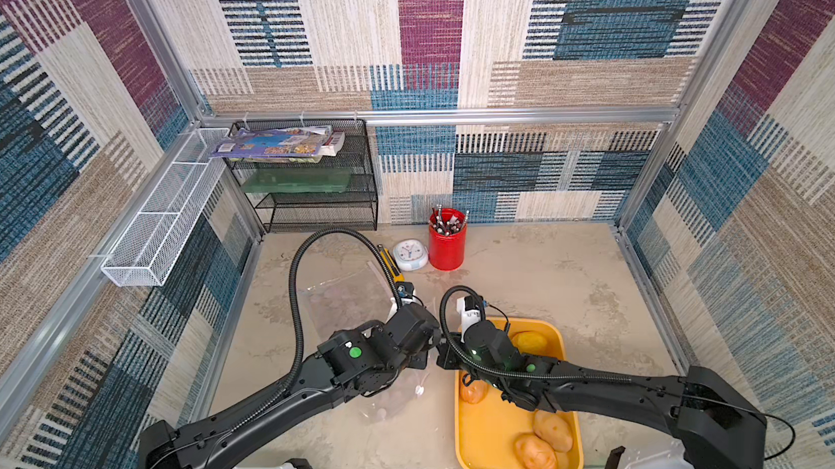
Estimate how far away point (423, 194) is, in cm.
118.5
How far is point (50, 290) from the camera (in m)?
0.578
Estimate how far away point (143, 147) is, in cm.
78.0
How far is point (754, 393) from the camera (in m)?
0.785
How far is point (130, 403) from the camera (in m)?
0.736
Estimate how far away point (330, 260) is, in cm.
115.8
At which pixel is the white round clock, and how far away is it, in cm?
(408, 255), 111.6 cm
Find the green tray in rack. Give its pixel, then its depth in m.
(277, 179), 1.001 m
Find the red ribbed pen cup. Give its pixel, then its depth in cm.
(446, 236), 101.1 cm
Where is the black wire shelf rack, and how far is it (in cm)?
(333, 190), 95.6 cm
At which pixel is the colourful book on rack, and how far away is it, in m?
(293, 143), 0.833 m
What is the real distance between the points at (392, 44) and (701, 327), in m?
0.985
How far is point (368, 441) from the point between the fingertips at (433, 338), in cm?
26.4
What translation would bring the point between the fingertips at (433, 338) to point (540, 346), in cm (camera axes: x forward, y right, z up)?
9.1, 25.7, -3.7
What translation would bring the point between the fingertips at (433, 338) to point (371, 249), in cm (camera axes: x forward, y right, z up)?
-19.9, -10.4, 18.5
